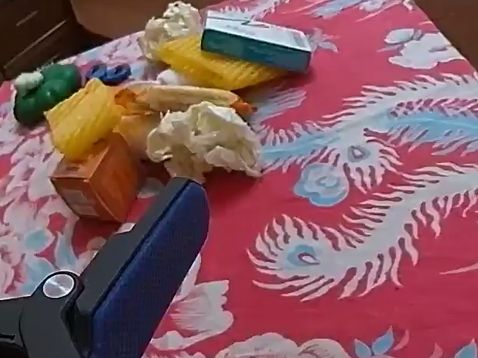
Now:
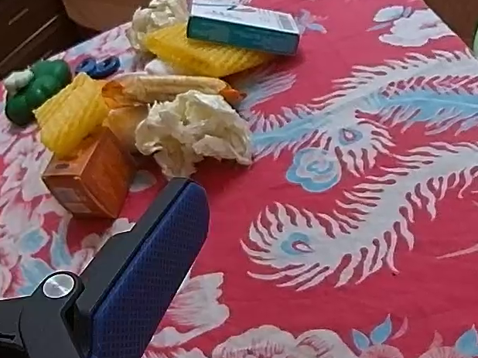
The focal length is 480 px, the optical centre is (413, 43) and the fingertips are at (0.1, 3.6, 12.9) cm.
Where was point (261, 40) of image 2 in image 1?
[274, 56]
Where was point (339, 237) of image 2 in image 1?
[345, 251]
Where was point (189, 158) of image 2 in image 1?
[199, 167]
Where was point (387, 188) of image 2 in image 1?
[393, 205]
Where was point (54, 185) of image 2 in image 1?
[63, 186]
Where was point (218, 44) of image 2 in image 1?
[231, 58]
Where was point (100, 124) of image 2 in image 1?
[112, 130]
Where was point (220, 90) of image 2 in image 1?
[232, 103]
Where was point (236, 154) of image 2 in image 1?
[245, 166]
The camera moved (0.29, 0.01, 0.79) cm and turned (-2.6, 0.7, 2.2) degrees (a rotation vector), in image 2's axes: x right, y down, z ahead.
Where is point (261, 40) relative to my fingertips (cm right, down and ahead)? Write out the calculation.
In image 1: (274, 56)
Lens distortion: small
Without the rotation = (274, 56) rotated by (2.6, -0.7, -2.2) degrees = (268, 40)
Shift in x = 268 − 261 = 7 px, too small to triangulate
Depth by eye ≈ 35.2 cm
Right of the camera ≈ -11.5 cm
Down from the camera ≈ -0.2 cm
Offset = (right, down, depth) − fingertips = (-11.5, -0.2, 35.2) − (0.1, 3.6, 12.9) = (-11.6, -3.8, 22.3) cm
Between the fingers? no
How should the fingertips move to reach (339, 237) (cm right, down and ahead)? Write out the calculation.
In image 1: (345, 251)
Lens distortion: too large to triangulate
Depth by eye ≈ 22.5 cm
Right of the camera ≈ -3.7 cm
Down from the camera ≈ 9.7 cm
Offset = (right, down, depth) − fingertips = (-3.7, 9.7, 22.5) − (0.1, 3.6, 12.9) = (-3.8, 6.1, 9.6) cm
Between the fingers? no
